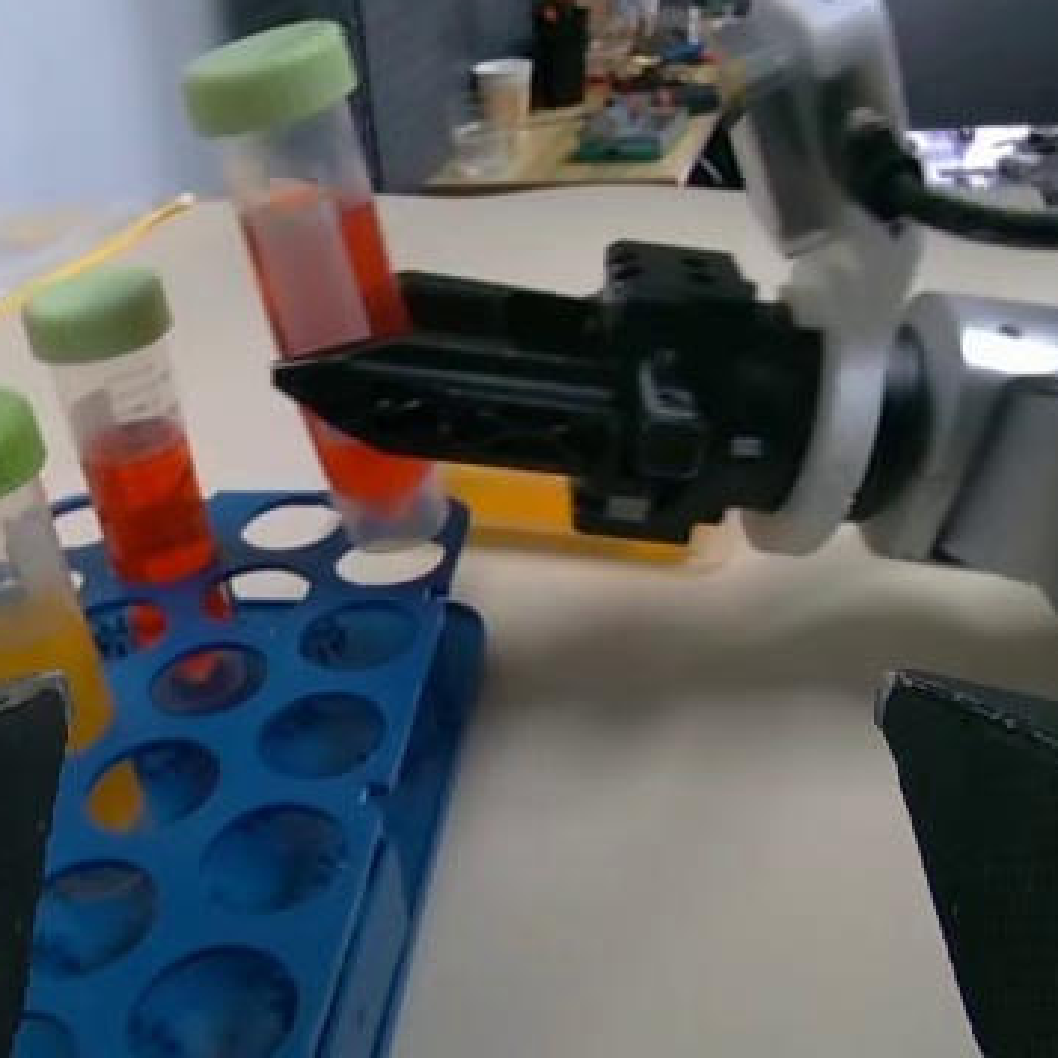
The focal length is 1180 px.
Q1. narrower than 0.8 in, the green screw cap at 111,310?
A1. No.

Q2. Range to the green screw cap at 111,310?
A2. The green screw cap at 111,310 sits about 27.2 cm away.

